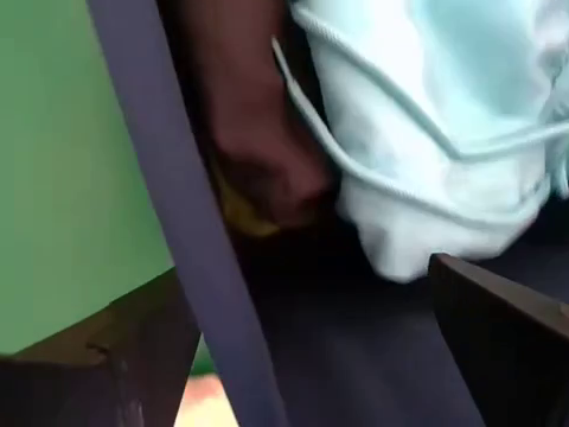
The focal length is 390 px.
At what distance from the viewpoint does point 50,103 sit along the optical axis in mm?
291

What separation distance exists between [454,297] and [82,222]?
0.928 ft

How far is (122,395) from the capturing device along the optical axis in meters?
0.062

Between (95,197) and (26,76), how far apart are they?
10.3 cm

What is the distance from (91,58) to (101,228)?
136mm

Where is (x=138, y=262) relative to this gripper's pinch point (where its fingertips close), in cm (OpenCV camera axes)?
(-12.8, 2.1, 19.9)

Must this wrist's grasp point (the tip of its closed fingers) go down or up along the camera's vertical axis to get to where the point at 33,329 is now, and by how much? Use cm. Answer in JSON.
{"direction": "down", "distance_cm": 6.7}

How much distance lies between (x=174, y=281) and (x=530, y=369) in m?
0.072

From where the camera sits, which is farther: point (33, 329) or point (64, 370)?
point (33, 329)

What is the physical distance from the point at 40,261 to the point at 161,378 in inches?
10.19

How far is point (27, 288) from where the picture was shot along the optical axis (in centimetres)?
27.8

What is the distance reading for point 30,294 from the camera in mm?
279

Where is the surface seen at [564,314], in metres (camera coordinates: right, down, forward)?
(0.050, 0.018, 0.069)

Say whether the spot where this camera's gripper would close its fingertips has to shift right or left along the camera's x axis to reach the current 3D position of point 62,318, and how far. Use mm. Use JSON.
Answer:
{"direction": "left", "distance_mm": 177}

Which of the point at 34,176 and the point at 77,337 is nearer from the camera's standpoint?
the point at 77,337

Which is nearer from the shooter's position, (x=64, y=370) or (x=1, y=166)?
(x=64, y=370)

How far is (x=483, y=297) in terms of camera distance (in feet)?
0.269

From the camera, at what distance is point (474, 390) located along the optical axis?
0.087 meters

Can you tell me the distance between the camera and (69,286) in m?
0.289

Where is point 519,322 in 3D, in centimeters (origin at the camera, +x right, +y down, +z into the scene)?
(4.4, 2.0, 7.2)

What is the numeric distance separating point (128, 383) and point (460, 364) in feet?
0.244

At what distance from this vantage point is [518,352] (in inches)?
2.86

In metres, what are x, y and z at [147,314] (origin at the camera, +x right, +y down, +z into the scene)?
(-0.025, 0.019, 0.070)

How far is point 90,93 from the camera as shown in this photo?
0.992 ft

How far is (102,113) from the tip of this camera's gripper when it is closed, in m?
0.269
